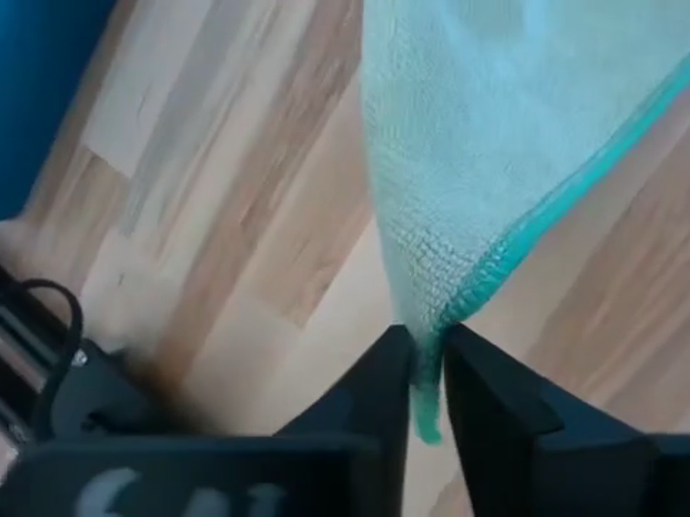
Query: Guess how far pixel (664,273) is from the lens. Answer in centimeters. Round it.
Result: around 17cm
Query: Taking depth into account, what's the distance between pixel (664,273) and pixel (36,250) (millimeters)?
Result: around 345mm
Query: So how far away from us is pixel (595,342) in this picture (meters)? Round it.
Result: around 0.19m
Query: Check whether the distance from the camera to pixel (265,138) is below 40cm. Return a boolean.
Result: true
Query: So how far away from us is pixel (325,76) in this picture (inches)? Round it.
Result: around 9in
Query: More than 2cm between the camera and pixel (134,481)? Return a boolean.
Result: true
